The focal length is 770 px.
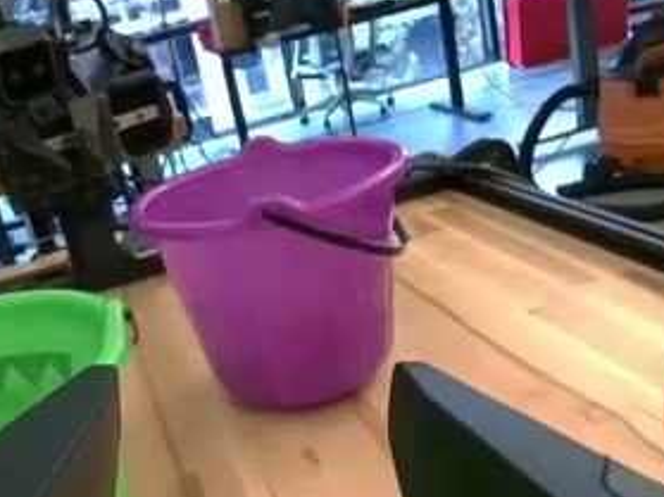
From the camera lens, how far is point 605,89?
10.424ft

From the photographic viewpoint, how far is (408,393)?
103 millimetres

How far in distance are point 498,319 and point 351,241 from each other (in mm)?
177

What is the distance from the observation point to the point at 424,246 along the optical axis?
0.686 meters

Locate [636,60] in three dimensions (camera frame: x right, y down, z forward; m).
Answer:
(1.086, -0.681, 3.056)

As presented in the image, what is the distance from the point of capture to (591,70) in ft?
12.252

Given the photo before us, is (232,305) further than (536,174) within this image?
No

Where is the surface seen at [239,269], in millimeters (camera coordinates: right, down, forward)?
(-50, 11, 409)

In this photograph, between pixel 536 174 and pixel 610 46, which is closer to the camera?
pixel 536 174

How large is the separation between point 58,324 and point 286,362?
15.6 cm

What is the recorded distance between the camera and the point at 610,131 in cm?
314.2

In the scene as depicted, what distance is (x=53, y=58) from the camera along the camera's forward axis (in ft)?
1.796

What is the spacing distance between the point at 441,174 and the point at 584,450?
2.452 feet

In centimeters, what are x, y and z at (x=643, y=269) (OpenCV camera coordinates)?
(20.8, 1.5, 56.8)

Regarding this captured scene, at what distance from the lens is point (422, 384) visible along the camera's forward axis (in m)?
0.101

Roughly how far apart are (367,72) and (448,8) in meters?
0.590

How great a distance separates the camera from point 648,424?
0.403 m

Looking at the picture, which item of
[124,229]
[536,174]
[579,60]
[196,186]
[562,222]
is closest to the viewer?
[196,186]

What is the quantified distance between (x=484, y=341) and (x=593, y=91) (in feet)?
10.460

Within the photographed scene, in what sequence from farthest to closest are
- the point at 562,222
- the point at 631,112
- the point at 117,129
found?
1. the point at 631,112
2. the point at 562,222
3. the point at 117,129

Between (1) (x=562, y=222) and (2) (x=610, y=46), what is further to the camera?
(2) (x=610, y=46)

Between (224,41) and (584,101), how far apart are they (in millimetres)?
1786

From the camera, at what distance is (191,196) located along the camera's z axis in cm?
50.9
